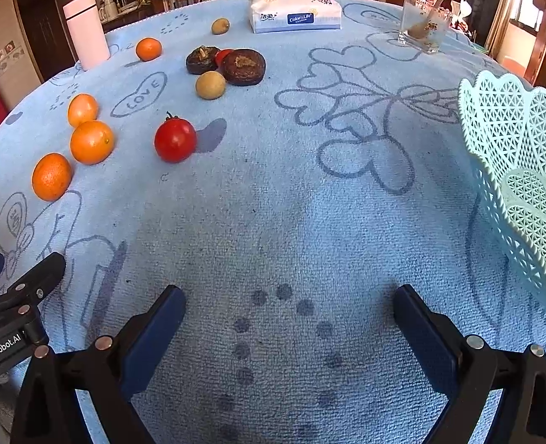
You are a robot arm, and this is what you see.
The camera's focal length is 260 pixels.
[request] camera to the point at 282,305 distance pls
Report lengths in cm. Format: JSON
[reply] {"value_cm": 10.7}
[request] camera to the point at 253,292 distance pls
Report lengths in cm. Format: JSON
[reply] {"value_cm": 11.2}
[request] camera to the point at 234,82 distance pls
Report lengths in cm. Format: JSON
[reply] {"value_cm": 20.0}
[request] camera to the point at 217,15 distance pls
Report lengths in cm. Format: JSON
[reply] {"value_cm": 34.4}
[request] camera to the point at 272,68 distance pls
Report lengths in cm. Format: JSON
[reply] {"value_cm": 21.8}
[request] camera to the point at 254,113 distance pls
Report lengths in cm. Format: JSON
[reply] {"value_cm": 18.0}
